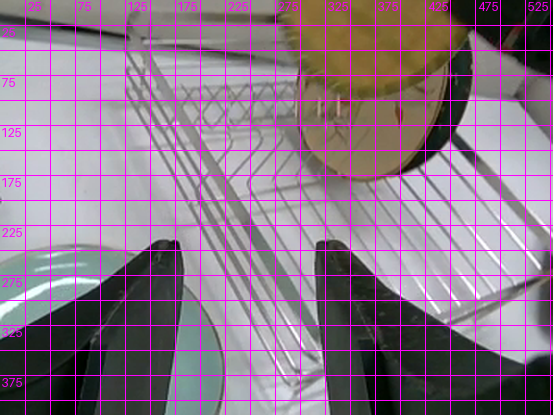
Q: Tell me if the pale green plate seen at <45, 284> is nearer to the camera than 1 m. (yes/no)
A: Yes.
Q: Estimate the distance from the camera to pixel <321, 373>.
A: The distance between the lens and pixel <321, 373> is 0.525 m.
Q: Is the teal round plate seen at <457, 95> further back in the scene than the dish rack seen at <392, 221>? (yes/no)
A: No.
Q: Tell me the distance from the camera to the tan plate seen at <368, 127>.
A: The scene depth at the tan plate seen at <368, 127> is 0.660 m.
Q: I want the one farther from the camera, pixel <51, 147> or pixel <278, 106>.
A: Of pixel <51, 147> and pixel <278, 106>, the one sitting further away is pixel <278, 106>.
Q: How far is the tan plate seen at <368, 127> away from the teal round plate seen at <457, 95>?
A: Measured point to point, the tan plate seen at <368, 127> and the teal round plate seen at <457, 95> are 0.102 m apart.
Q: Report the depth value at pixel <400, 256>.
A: The camera's distance to pixel <400, 256> comes out to 0.668 m.
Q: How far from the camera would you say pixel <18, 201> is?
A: Pixel <18, 201> has a depth from the camera of 0.531 m.
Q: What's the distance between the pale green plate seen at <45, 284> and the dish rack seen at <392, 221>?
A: The Euclidean distance from the pale green plate seen at <45, 284> to the dish rack seen at <392, 221> measures 0.386 m.
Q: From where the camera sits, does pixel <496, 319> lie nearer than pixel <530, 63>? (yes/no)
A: No.
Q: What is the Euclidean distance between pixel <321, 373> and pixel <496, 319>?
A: The 3D distance between pixel <321, 373> and pixel <496, 319> comes to 0.237 m.
